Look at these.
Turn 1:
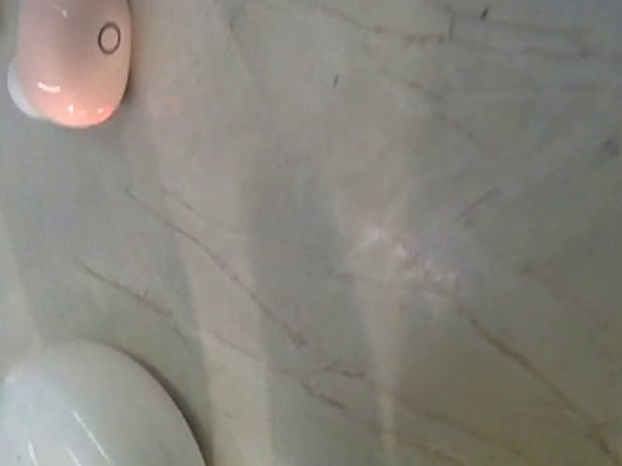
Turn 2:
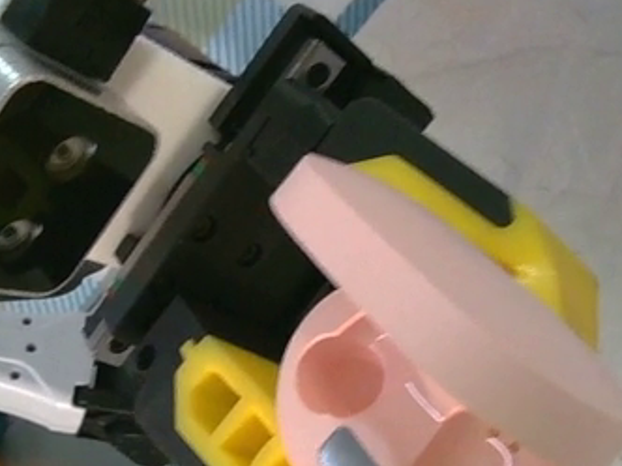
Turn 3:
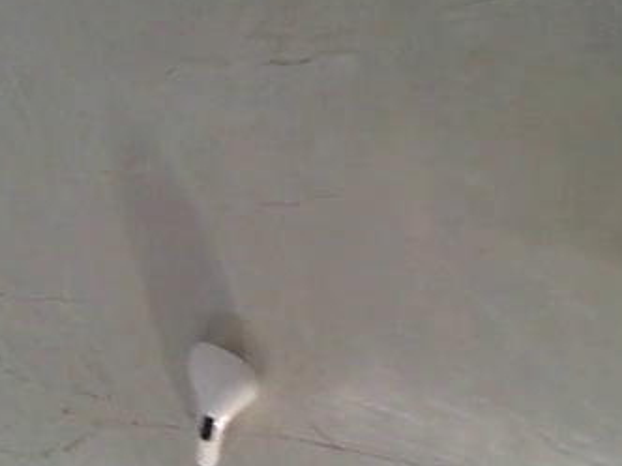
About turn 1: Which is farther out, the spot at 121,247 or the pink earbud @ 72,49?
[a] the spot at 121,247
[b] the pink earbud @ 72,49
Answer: [a] the spot at 121,247
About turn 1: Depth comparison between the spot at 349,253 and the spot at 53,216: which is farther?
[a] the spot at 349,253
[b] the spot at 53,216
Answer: [b] the spot at 53,216
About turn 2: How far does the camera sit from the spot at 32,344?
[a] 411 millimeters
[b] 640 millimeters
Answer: [a] 411 millimeters
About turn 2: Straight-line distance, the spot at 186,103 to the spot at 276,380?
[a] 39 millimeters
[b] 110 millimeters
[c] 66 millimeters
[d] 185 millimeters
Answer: [c] 66 millimeters
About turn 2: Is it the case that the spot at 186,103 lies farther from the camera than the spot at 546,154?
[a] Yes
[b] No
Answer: [b] No
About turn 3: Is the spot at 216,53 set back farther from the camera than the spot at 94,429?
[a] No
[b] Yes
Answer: [a] No
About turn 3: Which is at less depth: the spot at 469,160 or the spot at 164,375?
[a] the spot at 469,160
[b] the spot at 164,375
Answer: [a] the spot at 469,160
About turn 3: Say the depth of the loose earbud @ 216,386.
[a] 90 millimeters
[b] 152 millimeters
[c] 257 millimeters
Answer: [b] 152 millimeters
